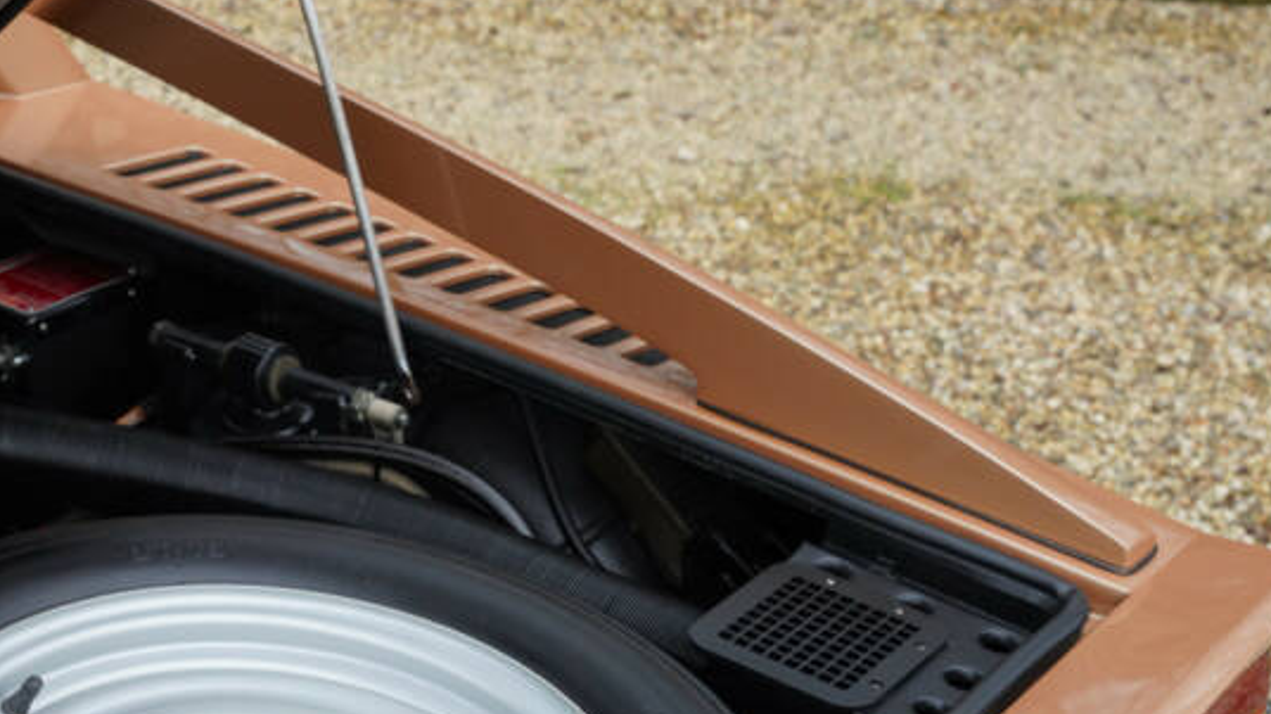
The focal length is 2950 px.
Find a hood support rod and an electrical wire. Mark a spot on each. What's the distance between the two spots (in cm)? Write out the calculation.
Hood support rod: at (330, 88), depth ≈ 201.2 cm
Electrical wire: at (399, 461), depth ≈ 204.6 cm
Gap in the image plane ≈ 25.7 cm
Depth gap = 204.6 − 201.2 = 3.4 cm
Distance = √(gap in the image plane² + depth gap²) = √(25.7² + 3.4²) = 25.9 cm
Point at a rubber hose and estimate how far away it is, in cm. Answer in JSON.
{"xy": [262, 487], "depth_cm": 197.5}
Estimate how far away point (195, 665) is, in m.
1.854
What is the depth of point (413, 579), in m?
1.844
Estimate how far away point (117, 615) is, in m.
1.842
